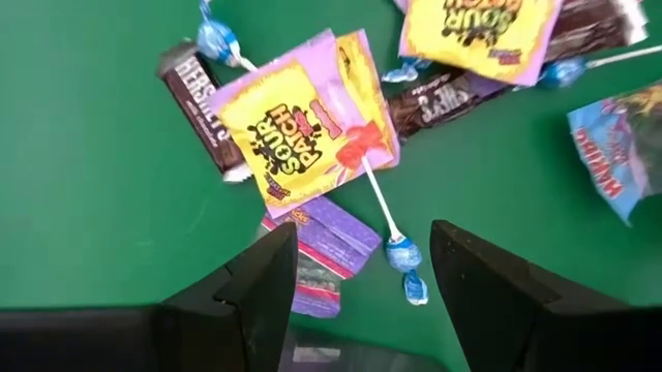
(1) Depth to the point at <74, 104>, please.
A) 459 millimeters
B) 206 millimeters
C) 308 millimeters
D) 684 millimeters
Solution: B)
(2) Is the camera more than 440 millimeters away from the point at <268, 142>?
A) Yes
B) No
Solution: B)
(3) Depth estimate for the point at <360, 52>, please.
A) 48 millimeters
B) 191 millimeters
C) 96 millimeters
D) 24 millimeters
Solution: B)
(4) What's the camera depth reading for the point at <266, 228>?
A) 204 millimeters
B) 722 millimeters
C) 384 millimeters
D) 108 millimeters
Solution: A)
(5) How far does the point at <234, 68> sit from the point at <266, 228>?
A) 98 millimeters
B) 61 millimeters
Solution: A)
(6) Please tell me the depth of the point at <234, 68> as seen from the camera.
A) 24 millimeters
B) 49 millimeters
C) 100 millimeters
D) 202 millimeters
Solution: D)
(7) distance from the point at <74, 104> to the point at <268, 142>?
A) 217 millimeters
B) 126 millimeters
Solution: B)
